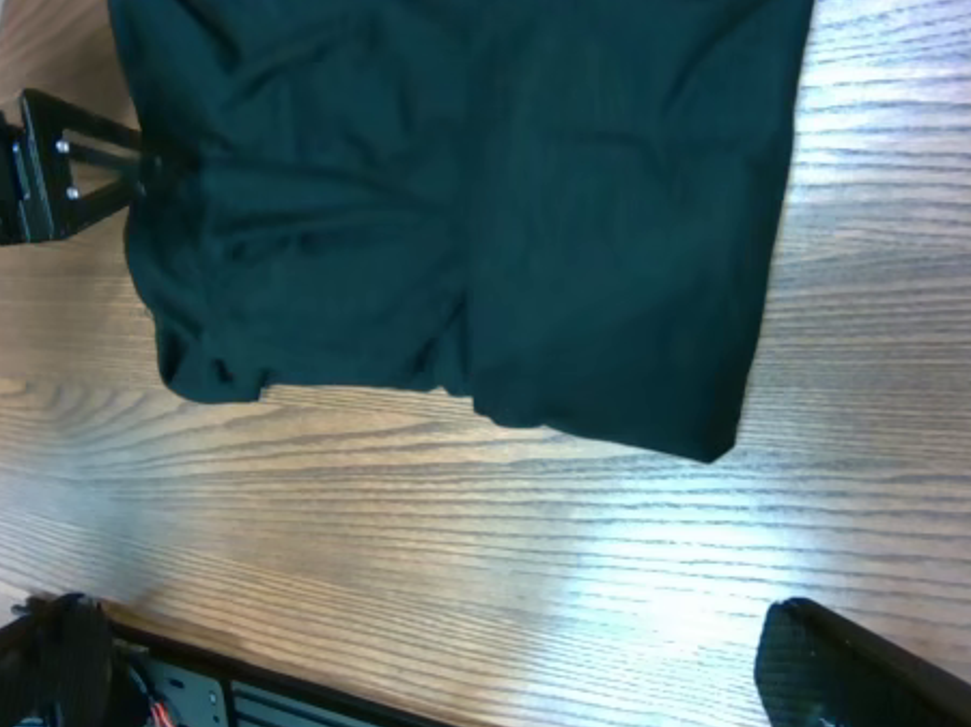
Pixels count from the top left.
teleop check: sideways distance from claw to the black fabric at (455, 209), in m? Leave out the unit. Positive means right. 0.009
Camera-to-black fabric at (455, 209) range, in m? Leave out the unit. 0.341
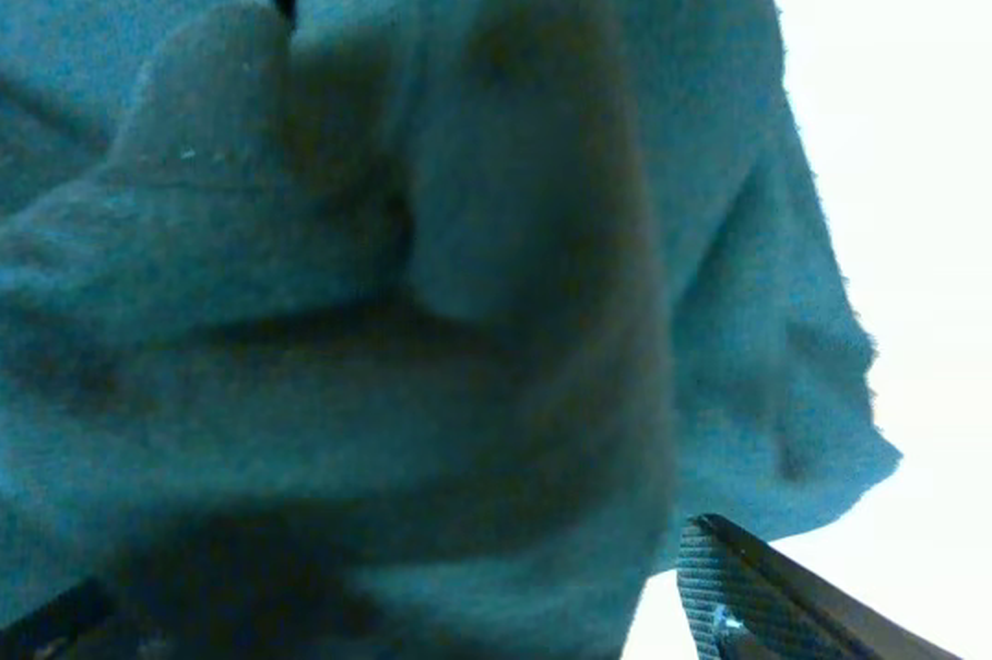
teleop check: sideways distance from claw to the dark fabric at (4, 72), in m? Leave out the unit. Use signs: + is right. -0.091
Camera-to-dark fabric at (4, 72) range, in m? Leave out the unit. 0.119
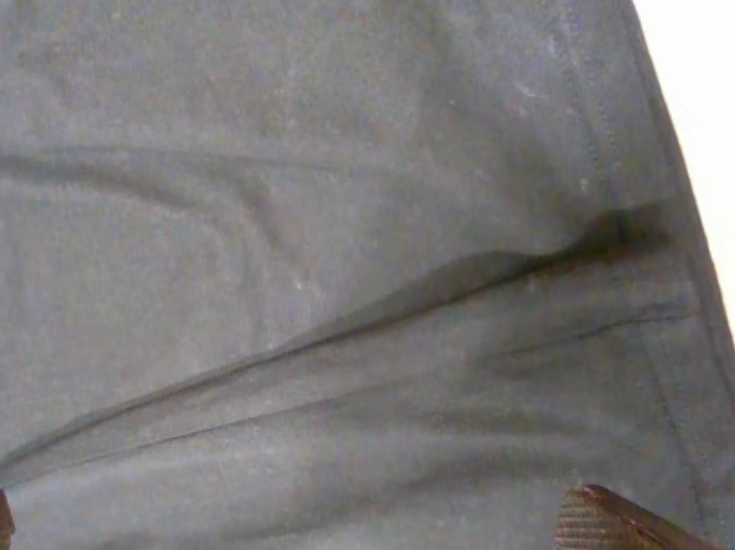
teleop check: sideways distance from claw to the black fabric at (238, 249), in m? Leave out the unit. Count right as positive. -0.020
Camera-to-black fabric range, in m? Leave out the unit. 0.246
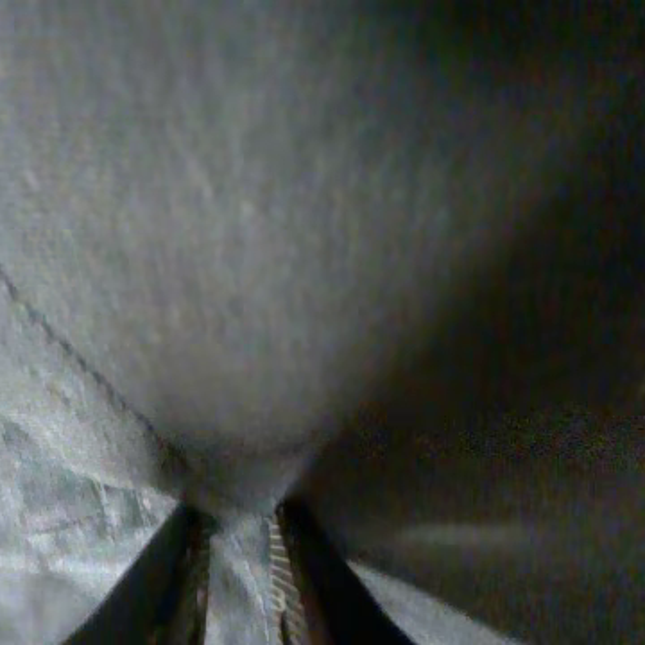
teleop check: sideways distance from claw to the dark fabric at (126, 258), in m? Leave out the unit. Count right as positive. -0.018
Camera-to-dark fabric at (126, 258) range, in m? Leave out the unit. 0.092
